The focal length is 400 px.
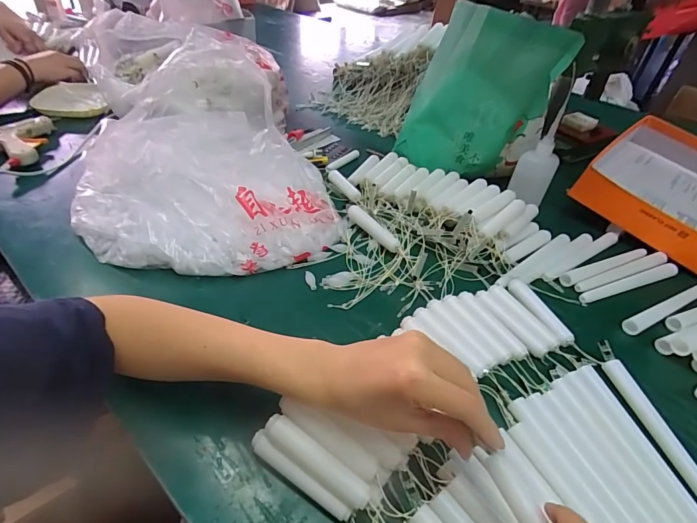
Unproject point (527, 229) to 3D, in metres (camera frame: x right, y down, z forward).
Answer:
(0.239, -0.043, 0.550)

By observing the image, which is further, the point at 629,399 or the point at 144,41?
the point at 144,41

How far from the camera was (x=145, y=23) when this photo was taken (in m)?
0.698

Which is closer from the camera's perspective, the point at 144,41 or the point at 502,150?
the point at 502,150

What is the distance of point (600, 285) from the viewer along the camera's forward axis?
0.494 meters

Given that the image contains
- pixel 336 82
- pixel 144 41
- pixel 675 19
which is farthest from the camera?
pixel 675 19

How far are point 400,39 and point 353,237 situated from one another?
58.1cm

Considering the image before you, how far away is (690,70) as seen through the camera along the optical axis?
1811 millimetres

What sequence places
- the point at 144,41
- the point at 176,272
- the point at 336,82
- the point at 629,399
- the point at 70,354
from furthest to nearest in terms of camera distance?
the point at 336,82 > the point at 144,41 > the point at 176,272 > the point at 629,399 > the point at 70,354

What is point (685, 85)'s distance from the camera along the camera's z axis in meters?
1.816

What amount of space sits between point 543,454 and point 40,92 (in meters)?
1.040

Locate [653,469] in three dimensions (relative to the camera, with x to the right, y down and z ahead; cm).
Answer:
(24.5, 16.8, 33.5)

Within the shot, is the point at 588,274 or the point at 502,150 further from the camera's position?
the point at 502,150

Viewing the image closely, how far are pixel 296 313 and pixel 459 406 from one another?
0.234 m

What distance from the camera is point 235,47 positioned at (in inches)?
19.76

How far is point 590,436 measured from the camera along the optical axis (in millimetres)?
348

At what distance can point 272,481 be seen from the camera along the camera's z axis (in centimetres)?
30.3

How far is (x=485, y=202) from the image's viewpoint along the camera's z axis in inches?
21.77

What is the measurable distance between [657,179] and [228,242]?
67.5cm

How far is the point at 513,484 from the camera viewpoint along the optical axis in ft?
0.848

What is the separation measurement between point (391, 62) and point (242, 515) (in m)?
0.864

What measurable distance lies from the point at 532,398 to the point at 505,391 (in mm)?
22

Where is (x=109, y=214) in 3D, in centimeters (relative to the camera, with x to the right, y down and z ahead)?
(-29.5, -5.7, 48.4)
